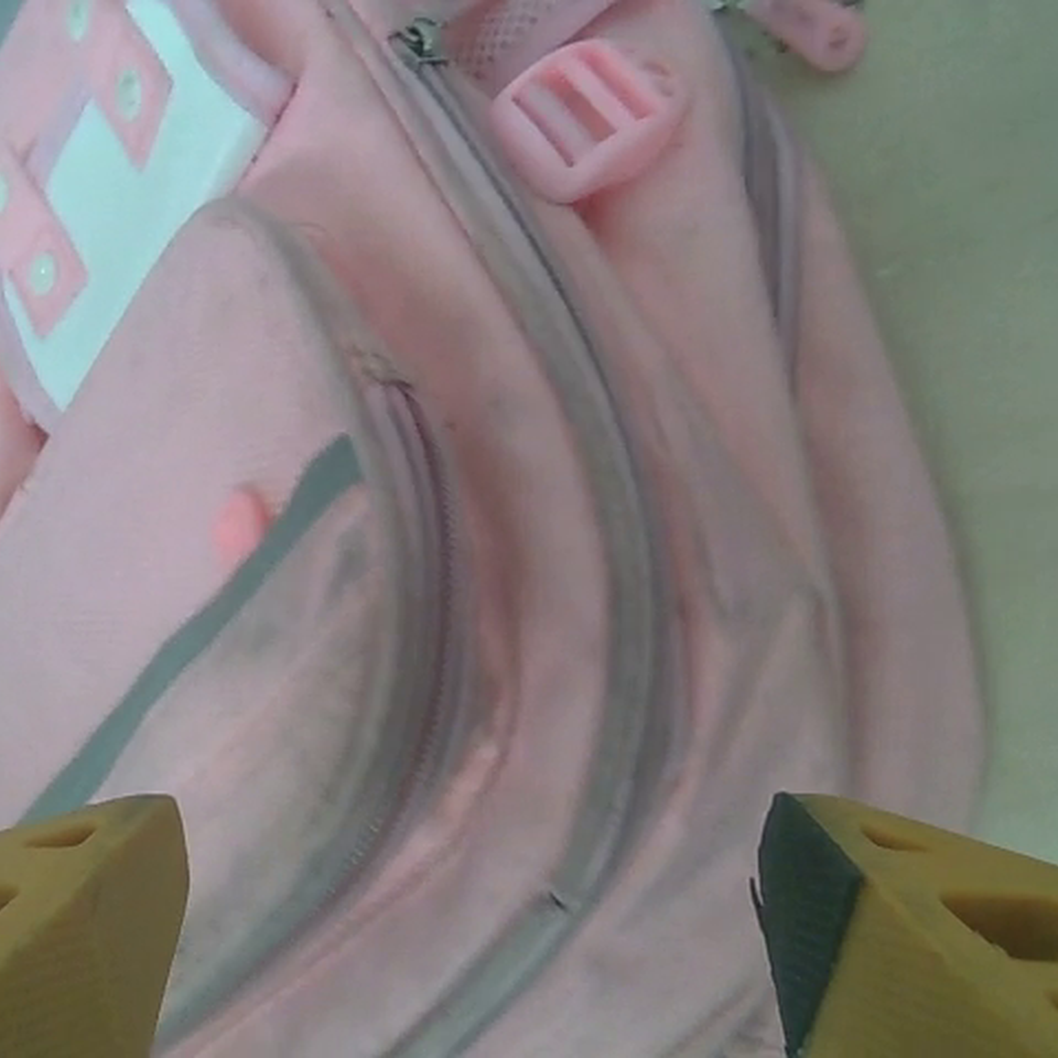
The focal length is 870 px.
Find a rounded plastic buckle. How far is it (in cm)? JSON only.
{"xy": [585, 113], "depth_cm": 19.2}
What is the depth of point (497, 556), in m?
0.163
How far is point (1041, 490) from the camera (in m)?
0.186
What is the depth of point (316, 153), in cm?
19.4
